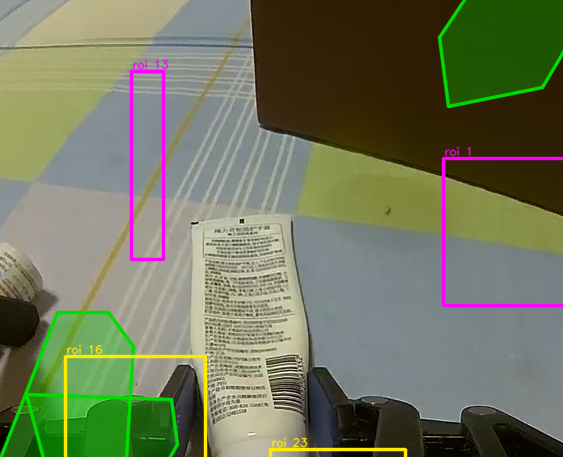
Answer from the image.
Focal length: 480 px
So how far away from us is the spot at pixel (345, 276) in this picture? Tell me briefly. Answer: Roughly 20.8 centimeters from the viewpoint.
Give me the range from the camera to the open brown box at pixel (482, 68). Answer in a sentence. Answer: That's 20.1 centimeters.
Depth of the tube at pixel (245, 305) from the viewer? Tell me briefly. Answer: 16.6 centimeters from the camera.
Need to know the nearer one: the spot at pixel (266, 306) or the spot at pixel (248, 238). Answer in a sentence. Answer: Pretty sure it's the spot at pixel (266, 306).
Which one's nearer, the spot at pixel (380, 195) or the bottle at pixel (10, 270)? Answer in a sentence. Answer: The bottle at pixel (10, 270) is in front.
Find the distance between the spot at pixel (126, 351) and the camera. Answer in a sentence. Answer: I'd estimate 18.1 centimeters.
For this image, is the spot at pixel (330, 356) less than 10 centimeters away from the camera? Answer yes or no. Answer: no
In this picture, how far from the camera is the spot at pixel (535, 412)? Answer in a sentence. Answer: The camera is 16.2 centimeters from the spot at pixel (535, 412).
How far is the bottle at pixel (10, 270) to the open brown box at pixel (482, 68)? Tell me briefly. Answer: Straight line: 21.9 centimeters.
